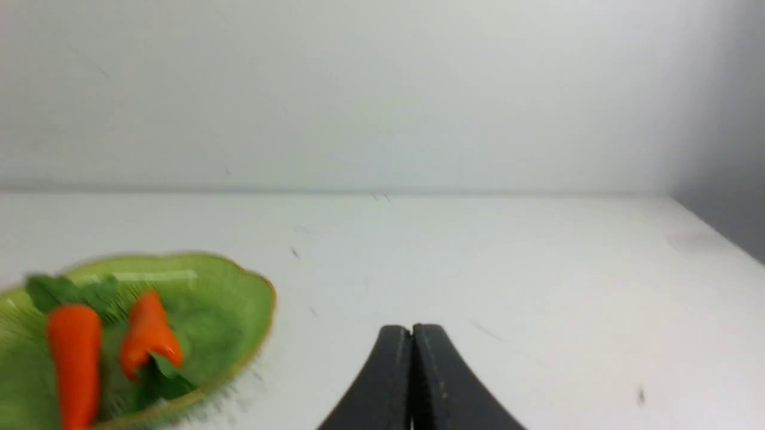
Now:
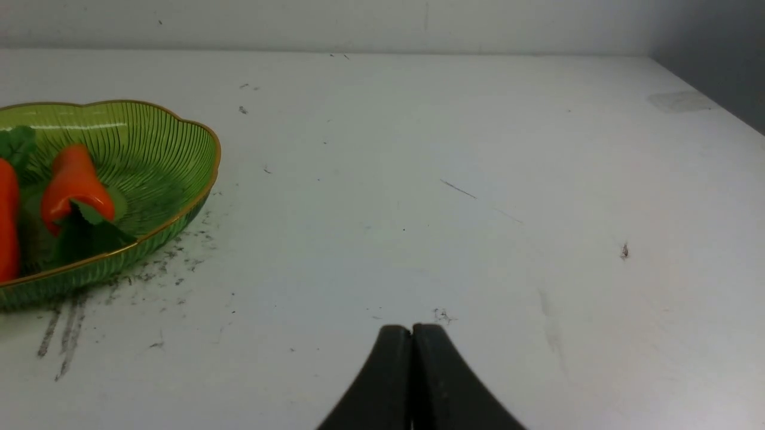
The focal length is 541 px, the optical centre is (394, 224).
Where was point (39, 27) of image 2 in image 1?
[121, 172]
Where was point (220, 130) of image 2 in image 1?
[275, 275]
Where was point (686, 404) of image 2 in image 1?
out of view
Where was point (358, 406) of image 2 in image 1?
on the gripper
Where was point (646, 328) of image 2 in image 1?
out of view
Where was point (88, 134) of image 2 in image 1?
[162, 279]
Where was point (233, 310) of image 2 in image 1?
out of view
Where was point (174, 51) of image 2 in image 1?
[235, 193]
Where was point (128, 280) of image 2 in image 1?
[189, 424]
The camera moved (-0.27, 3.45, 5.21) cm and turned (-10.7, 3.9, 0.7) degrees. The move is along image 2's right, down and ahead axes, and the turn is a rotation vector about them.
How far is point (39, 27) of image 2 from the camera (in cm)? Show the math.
In image 1: (121, 172)
Lens distortion: small
Corrected for the turn = (121, 172) rotated by (10.7, -3.9, -0.7) degrees = (60, 67)
Disparity in y = 67 - 27 = 40 px
Pixels from centre = 67 - 224 = -157 px
Depth = (focal length * move down - pixels from centre * move ahead) / disparity = (541 * 3.45 - (-157) * 5.21) / 40 = (1866.45 - (-817.97)) / 40 = 2684.42 / 40 = 67.1 cm
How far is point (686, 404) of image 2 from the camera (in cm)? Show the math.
In image 1: out of view, so can't triangulate
Depth ~ 28.2 cm
